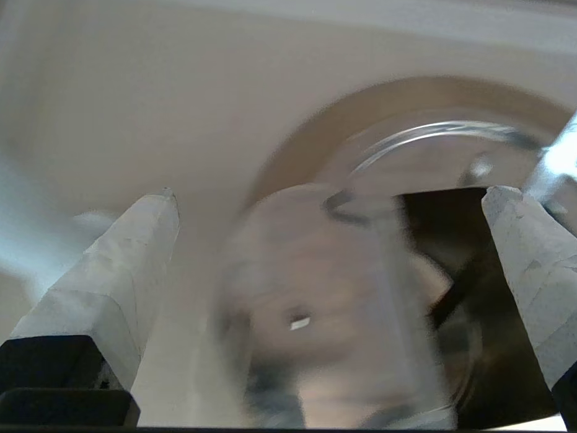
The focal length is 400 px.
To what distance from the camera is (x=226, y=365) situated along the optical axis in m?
0.207

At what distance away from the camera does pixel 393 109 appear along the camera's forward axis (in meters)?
0.291

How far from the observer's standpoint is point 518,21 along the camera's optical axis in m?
0.330

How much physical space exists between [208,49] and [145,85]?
54 millimetres

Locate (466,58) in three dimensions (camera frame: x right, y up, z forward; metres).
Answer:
(0.143, 0.126, 0.318)

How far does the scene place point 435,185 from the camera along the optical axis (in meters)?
0.270

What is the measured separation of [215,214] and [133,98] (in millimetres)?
104

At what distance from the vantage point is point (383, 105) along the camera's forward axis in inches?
11.50

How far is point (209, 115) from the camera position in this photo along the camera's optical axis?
0.276 metres

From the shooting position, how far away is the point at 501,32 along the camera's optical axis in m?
0.329

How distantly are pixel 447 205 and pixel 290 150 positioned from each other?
0.358ft

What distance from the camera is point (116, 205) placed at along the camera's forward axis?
24.4cm

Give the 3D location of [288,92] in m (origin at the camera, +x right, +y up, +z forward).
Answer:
(0.000, 0.089, 0.290)

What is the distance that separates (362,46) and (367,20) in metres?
0.027

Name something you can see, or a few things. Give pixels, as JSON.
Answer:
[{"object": "stainless lid", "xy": [328, 304]}]
